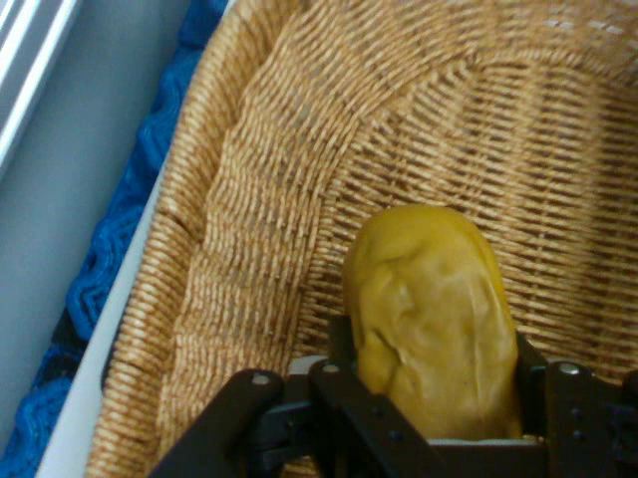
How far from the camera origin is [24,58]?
39.1 centimetres

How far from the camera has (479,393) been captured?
0.15 meters

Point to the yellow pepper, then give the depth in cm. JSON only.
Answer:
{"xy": [435, 320], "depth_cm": 15.2}

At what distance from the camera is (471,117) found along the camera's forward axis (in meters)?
0.26

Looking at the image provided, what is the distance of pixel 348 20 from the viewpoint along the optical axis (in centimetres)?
24.5

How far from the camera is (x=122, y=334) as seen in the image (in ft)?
0.59

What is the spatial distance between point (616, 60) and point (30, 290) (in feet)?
1.45

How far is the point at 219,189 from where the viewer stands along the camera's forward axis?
214mm

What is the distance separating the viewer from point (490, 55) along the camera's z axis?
26.6cm

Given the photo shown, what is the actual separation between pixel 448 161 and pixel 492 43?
0.06 metres

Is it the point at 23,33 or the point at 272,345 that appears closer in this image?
the point at 272,345

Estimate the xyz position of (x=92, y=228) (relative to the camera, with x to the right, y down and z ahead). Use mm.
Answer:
(-205, -9, 548)

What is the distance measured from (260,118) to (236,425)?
0.14m

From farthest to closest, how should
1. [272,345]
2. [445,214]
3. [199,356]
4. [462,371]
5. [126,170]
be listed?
1. [126,170]
2. [272,345]
3. [199,356]
4. [445,214]
5. [462,371]

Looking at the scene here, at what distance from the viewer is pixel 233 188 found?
22.3 cm

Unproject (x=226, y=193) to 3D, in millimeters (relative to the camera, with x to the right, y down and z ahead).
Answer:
(-34, -16, 220)

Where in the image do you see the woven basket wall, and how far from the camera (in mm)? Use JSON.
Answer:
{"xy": [250, 228], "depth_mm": 236}

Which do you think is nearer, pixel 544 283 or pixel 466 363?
pixel 466 363

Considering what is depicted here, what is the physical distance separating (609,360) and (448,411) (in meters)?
0.12
